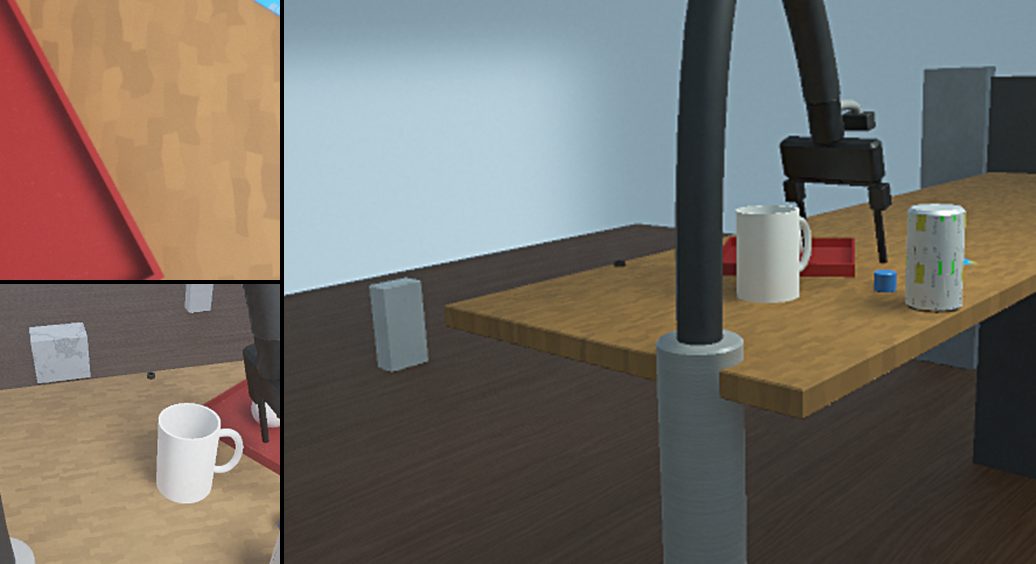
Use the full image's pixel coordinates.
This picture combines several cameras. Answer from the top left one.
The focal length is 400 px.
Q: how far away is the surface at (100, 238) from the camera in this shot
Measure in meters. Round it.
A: The surface at (100, 238) sits about 0.19 m away.
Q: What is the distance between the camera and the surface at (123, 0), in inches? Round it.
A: Looks like 9 in.
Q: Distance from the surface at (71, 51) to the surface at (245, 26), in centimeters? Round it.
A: I'd say 10 cm.
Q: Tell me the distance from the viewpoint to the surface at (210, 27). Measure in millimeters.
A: The surface at (210, 27) sits about 225 mm away.
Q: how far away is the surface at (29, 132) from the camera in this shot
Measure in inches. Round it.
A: Looks like 8 in.
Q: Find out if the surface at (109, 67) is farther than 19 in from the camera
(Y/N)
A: N
